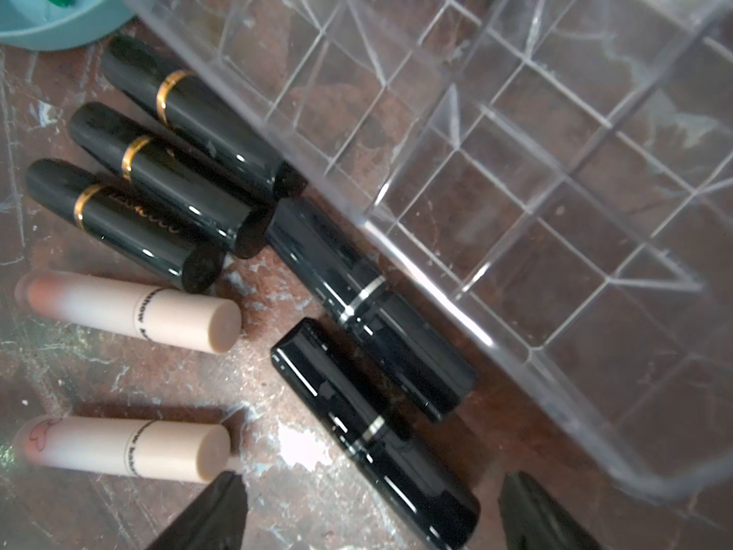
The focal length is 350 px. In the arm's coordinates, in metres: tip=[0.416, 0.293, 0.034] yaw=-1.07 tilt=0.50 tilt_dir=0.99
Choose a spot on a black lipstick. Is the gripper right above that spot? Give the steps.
Black lipstick: pixel (422, 489)
Going straight down, the gripper lands at: (378, 473)
Error right in the picture ≈ 0.012 m
Error up in the picture ≈ -0.003 m
Picture right, in the arm's axes = (cos(yaw), sin(yaw)) = (cos(-1.07), sin(-1.07)) = (0.480, -0.877)
Picture up, in the arm's axes = (-sin(yaw), cos(yaw)) = (0.877, 0.480)
Move = error right · picture right + error up · picture up = 0.012 · (0.480, -0.877) + (-0.003) · (0.877, 0.480) = (0.003, -0.012) m
Goal = tip + move = (0.416, 0.293) + (0.003, -0.012) = (0.419, 0.281) m
Length of the move = √(0.003² + (-0.012)²) = 0.012 m
Lined up (within 0.02 m)? 0.012 < 0.02, so yes
